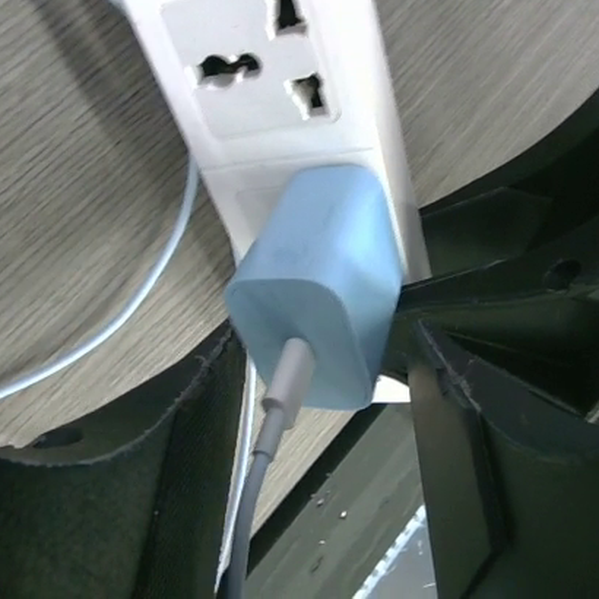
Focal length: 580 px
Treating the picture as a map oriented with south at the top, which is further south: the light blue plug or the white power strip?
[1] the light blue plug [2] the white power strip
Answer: 2
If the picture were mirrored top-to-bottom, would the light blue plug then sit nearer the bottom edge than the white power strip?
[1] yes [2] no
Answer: 2
